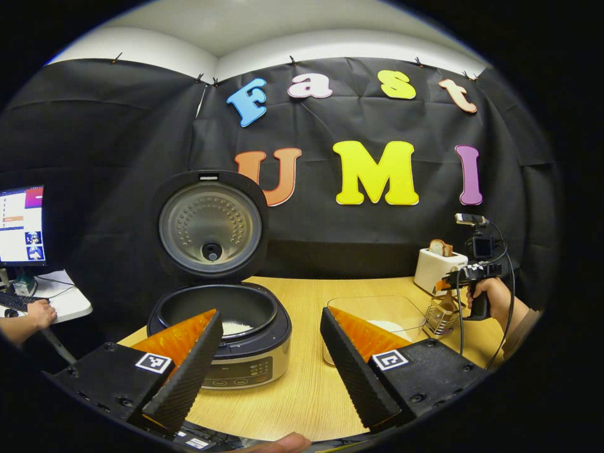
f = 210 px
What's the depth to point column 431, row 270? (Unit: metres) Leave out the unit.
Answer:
0.585
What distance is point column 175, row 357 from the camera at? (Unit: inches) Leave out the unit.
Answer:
2.6
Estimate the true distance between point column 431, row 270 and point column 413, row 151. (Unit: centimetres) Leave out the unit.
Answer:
51.1
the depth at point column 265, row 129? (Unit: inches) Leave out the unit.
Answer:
32.1
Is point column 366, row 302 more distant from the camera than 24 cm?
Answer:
yes
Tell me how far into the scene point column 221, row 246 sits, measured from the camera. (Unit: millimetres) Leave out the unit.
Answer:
361
